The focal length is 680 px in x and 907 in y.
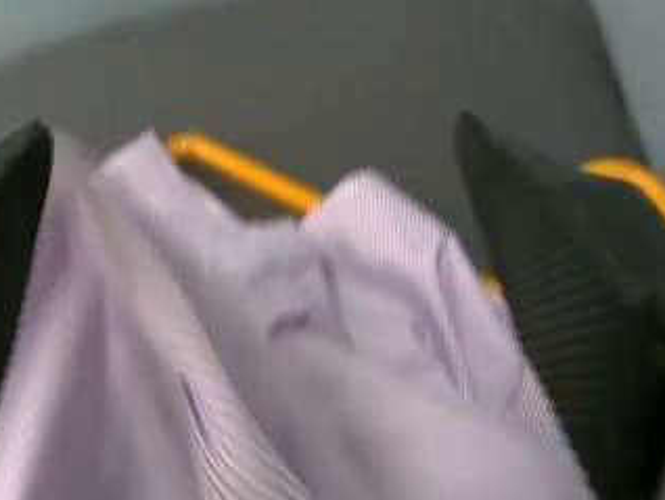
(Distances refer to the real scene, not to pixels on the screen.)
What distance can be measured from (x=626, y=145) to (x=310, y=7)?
0.220 m

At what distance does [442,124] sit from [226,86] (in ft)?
0.486

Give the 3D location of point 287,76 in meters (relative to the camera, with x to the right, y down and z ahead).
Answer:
(-0.032, -0.091, 0.470)

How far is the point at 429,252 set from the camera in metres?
0.346

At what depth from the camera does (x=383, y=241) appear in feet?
1.152

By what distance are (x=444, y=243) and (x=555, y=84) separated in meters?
0.138

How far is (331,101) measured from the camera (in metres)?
0.452

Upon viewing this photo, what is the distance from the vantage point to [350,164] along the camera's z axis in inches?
16.67

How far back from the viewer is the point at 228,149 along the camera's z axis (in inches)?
17.33

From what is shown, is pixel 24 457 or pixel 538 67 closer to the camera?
pixel 24 457

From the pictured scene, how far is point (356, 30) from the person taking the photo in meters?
0.486

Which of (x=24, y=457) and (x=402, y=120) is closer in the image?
(x=24, y=457)

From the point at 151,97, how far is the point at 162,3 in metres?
0.062

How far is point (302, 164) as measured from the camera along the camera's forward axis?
1.402ft

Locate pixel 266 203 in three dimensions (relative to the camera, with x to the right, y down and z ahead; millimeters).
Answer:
(-40, -21, 406)

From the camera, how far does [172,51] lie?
50.2cm

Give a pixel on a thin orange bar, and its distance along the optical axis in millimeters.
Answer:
[237,170], 418 millimeters
